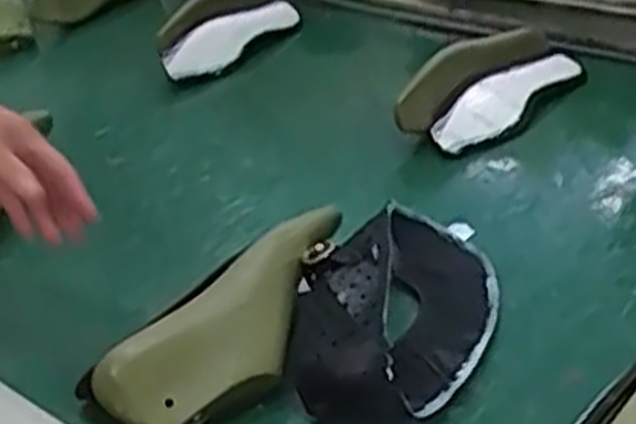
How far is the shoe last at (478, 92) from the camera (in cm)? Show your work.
Opposite edges: (404, 132), (537, 29)
True size: about 18.0 cm
Apparent size = sqrt((537 - 404)^2 + (132 - 29)^2) = 168 px
Focal length: about 990 px
Depth = focal length * true size / apparent size = 990 * 18.0 / 168 = 106.1 cm
